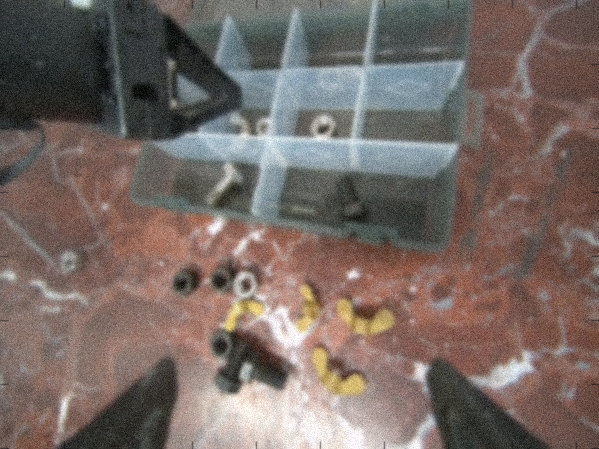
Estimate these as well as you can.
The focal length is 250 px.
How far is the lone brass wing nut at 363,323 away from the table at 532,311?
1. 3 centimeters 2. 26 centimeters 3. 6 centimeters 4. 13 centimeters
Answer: 4
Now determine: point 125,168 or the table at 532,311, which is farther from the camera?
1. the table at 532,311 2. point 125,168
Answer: 2
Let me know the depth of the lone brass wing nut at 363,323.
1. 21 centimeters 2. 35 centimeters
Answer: 1
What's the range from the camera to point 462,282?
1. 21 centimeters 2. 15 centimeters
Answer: 1
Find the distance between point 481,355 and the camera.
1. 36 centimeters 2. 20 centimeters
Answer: 2
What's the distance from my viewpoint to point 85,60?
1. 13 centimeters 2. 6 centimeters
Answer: 1
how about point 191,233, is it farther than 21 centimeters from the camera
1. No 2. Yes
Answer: 2
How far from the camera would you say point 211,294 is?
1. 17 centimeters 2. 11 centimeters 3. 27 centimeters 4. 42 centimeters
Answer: 3
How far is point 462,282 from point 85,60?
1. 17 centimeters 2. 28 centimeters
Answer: 2
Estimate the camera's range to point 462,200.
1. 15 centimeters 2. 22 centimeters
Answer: 2
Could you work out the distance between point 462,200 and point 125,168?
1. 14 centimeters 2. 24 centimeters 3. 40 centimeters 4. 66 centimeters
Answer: 3
